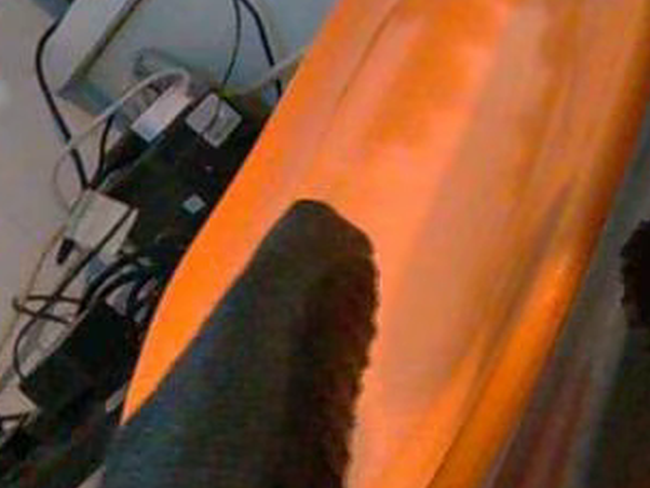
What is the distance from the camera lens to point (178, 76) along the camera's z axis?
77.3 centimetres

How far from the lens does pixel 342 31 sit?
0.909 feet

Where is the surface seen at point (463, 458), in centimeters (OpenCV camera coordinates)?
(1.6, 2.5, 9.9)

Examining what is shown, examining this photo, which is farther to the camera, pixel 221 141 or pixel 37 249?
pixel 37 249

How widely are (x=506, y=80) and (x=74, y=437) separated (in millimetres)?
483

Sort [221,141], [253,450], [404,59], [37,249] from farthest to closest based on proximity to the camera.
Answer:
[37,249], [221,141], [404,59], [253,450]

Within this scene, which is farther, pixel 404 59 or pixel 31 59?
pixel 31 59

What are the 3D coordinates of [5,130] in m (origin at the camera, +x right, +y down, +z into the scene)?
(-0.300, -0.108, 0.850)

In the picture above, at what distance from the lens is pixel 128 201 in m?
0.731

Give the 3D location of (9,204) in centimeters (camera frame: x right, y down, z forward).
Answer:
(-28.9, -3.8, 83.8)

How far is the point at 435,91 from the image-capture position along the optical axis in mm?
205

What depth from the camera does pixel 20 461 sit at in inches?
24.76

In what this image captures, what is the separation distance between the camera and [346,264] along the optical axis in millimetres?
91

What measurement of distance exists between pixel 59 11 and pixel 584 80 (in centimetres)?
88.0

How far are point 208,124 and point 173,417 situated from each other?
656 millimetres

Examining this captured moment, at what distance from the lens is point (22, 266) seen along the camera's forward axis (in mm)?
831

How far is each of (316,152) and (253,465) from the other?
20.4 centimetres

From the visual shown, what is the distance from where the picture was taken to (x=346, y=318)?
0.084m

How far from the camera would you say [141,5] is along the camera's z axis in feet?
2.446

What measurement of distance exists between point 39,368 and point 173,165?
7.62 inches

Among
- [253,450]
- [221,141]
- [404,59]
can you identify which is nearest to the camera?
[253,450]
